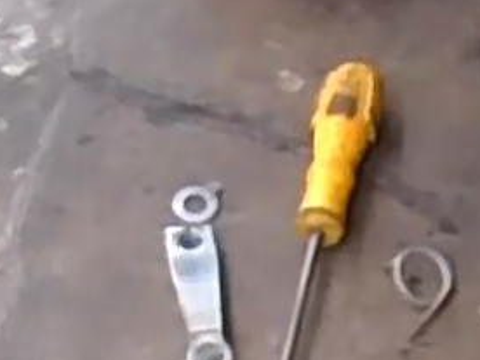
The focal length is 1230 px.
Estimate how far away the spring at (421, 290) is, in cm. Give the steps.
Opposite edges: (402, 249), (425, 331)
Actual size ≈ 4.0 cm
Size in pixels = √((425 - 402)² + (331 - 249)²) = 85 px
Distance = focal length × actual size / size in pixels = 1230 × 4.0 / 85 = 57.9 cm
